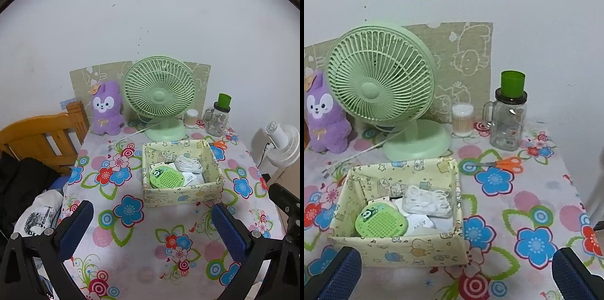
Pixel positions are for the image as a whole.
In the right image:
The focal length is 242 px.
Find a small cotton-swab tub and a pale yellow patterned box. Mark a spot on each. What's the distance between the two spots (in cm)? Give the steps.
Small cotton-swab tub: at (463, 120), depth ~ 58.5 cm
Pale yellow patterned box: at (399, 253), depth ~ 32.7 cm
Difference in the image plane ~ 27.3 cm
Depth difference = 58.5 - 32.7 = 25.8 cm
Distance = sqrt(difference in the image plane**2 + depth difference**2) = sqrt(27.3**2 + 25.8**2) = 37.6 cm
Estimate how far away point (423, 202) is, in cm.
40.8
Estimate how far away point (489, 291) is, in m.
0.343
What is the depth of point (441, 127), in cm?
61.7
